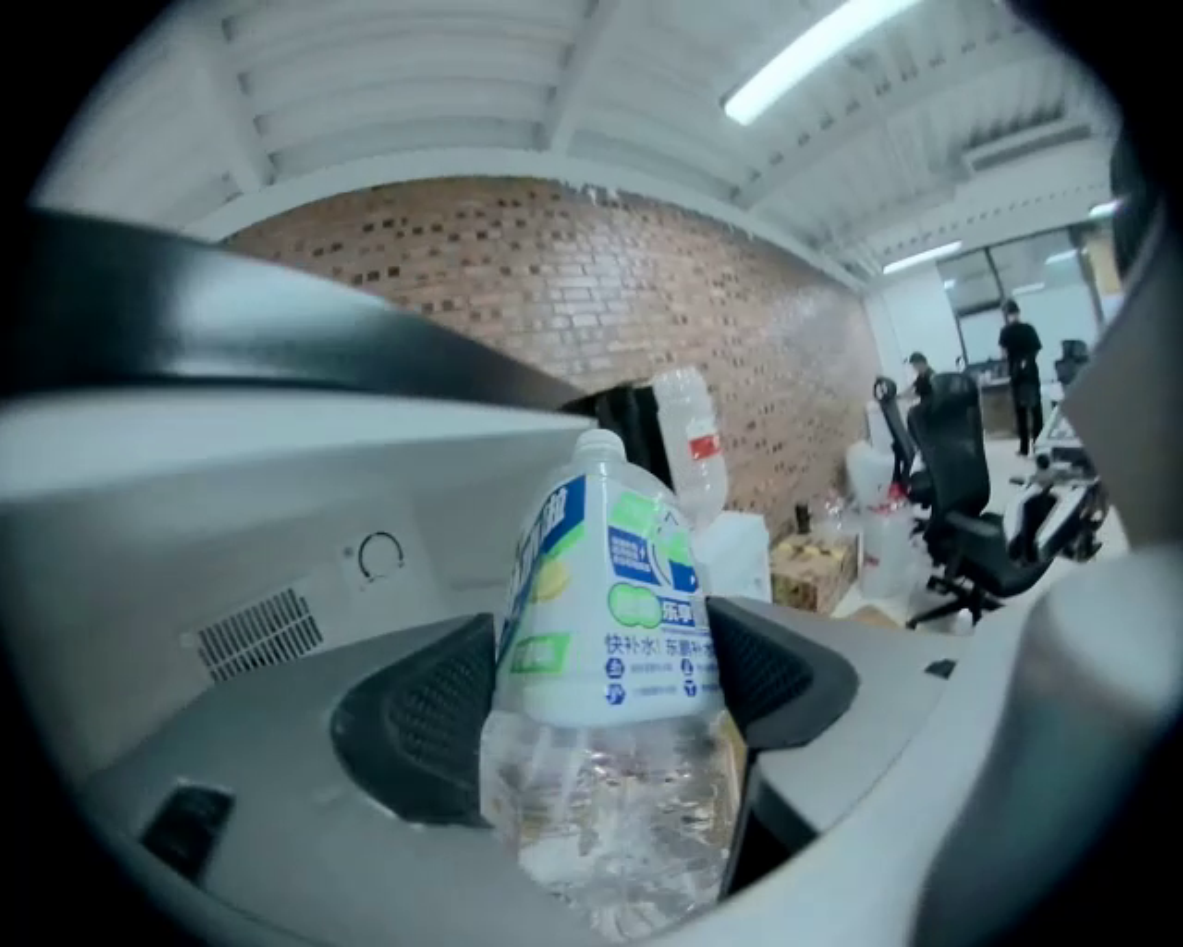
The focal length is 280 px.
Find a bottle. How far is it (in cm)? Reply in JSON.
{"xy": [688, 426], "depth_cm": 72.3}
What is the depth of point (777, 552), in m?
1.497
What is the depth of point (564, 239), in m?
1.021
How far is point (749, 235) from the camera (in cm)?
162.1
